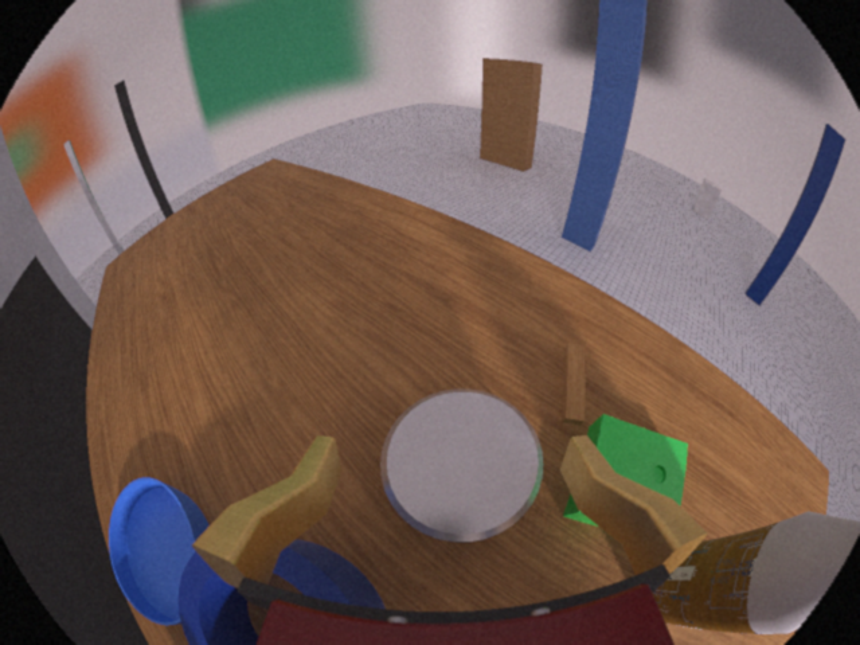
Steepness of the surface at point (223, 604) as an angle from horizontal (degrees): 90
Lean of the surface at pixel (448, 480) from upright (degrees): 90
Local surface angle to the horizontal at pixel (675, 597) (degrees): 90
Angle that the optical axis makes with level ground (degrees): 50
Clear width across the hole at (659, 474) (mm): 12
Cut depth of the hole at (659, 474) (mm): 4
